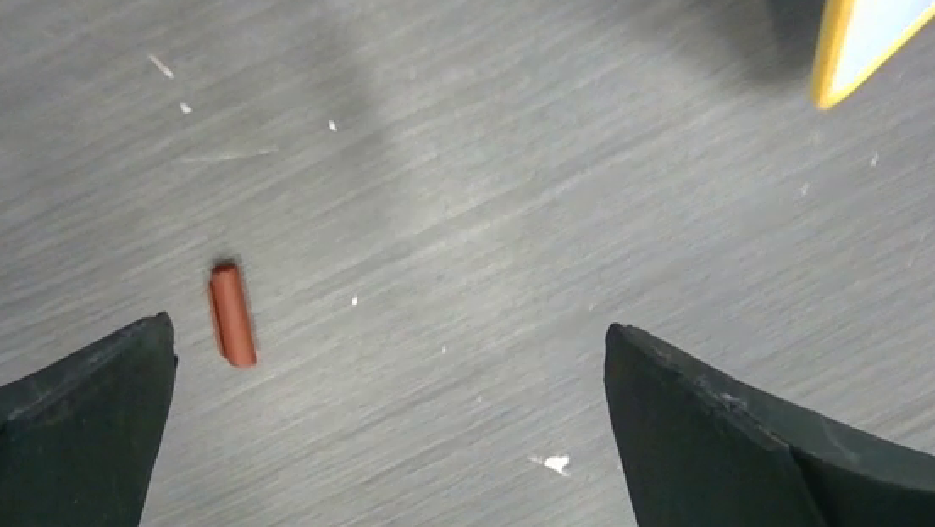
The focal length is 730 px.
Turning the photo upside down by flipping it top to bottom, on which side would the small red cap at (231, 316) appear, left or right?

left

Which half of the frame is the better place to drop a tool that must not touch the small red cap at (231, 316), right or left?

right

